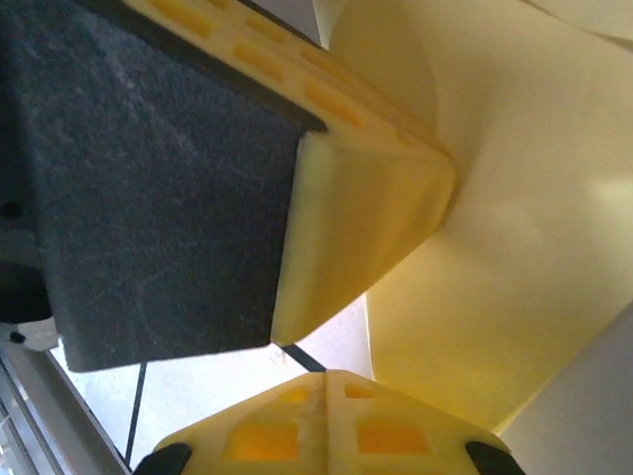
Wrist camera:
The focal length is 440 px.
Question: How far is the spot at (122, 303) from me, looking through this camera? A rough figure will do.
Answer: Maybe 61 millimeters.

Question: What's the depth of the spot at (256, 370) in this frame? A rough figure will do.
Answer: I'd estimate 125 millimeters.

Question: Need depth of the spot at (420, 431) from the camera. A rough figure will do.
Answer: That's 67 millimeters.

